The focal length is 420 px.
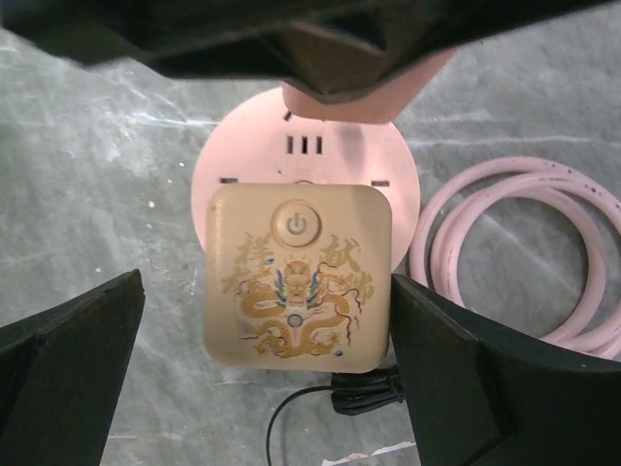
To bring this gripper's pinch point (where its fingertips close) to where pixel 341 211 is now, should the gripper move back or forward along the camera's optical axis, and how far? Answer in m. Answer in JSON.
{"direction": "back", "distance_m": 0.023}

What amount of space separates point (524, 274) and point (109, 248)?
0.210m

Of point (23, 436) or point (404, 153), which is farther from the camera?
point (404, 153)

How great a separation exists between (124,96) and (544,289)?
9.25 inches

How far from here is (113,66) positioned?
217 millimetres

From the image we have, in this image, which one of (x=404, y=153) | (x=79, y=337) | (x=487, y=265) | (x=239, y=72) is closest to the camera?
(x=239, y=72)

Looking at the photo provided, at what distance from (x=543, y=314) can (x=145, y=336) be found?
19.9cm

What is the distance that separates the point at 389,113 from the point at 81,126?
0.552 feet

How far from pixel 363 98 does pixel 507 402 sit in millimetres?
88

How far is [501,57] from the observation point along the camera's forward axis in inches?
8.49

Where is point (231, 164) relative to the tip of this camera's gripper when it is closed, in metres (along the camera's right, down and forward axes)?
(-0.019, -0.049, 0.038)

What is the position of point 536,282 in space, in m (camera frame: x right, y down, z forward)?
(0.109, 0.024, 0.212)

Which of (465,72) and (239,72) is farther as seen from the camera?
(465,72)

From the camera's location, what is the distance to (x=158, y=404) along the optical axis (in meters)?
0.211

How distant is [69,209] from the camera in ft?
0.705

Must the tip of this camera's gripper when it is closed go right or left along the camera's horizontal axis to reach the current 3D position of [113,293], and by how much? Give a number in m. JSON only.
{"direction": "left", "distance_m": 0.043}

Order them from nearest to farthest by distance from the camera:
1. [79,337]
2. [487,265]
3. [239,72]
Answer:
[239,72] < [79,337] < [487,265]

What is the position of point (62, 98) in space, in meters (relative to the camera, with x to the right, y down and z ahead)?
(-0.134, -0.073, 0.217)

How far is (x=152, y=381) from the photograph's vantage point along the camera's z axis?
0.211 m

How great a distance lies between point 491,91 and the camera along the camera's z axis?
0.706 feet

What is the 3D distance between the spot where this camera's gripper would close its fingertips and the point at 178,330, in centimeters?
8.8

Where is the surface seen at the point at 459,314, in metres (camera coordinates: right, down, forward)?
(0.036, 0.020, 0.105)

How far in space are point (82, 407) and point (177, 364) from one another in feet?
0.369

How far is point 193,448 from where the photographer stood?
8.27 inches

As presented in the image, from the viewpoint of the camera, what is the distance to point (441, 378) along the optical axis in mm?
101

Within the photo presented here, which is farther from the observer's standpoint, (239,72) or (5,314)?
(5,314)

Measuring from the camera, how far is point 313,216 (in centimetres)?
12.5
